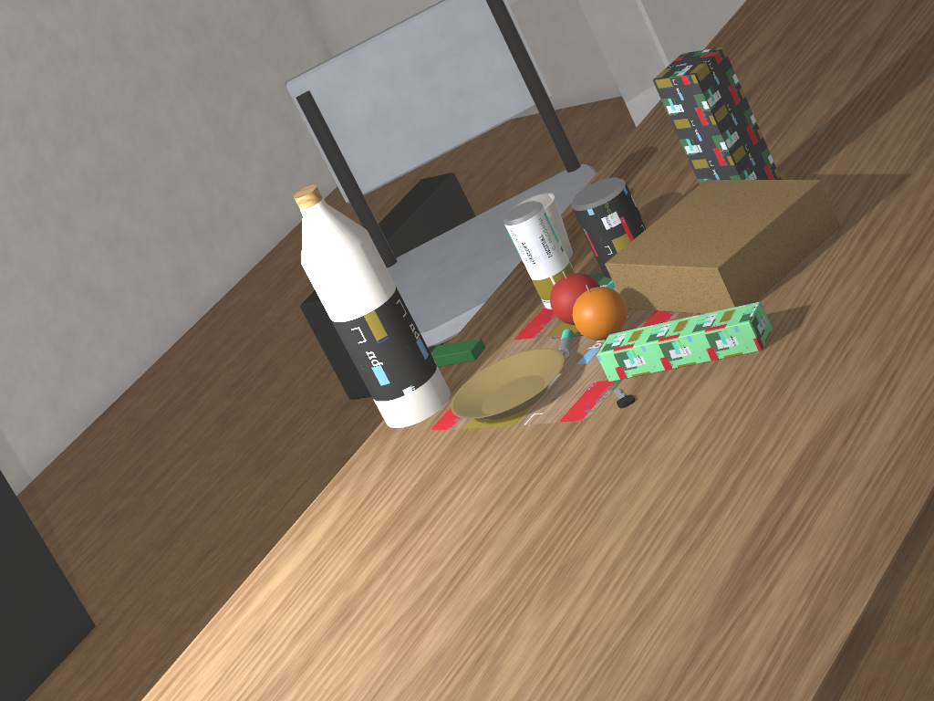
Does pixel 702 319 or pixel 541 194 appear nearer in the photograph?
pixel 702 319

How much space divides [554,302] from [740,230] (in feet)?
0.843

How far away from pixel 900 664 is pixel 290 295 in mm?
2759

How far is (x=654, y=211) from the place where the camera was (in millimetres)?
3180

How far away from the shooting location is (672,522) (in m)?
2.437

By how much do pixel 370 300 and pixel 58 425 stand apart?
2.968 m

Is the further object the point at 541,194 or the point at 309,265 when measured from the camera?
the point at 541,194

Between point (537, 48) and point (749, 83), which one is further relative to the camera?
point (537, 48)

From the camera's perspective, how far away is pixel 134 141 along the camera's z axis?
5.974 meters

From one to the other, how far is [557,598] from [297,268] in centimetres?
374.3

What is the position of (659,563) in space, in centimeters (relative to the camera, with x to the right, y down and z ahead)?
(19.0, 20.9, 237.7)

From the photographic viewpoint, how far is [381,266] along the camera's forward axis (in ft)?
9.446

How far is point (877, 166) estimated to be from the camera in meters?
2.984

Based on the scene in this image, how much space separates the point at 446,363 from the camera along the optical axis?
3.038 m

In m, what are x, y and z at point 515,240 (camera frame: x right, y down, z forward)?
(0.061, -0.136, 2.999)

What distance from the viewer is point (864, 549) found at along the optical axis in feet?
7.332

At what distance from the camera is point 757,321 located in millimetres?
2687
